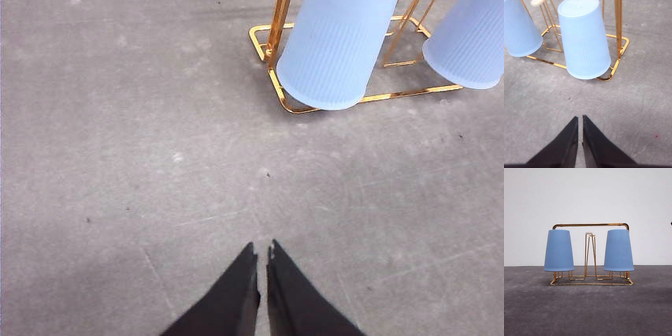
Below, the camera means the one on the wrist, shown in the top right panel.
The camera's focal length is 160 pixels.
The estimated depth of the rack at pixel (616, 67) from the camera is 32.5 cm.
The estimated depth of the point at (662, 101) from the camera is 27.1 cm.
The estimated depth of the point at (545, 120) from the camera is 28.3 cm.
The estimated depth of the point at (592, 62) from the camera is 24.8 cm.
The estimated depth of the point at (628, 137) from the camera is 24.7 cm.
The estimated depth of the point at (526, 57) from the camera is 39.0 cm.
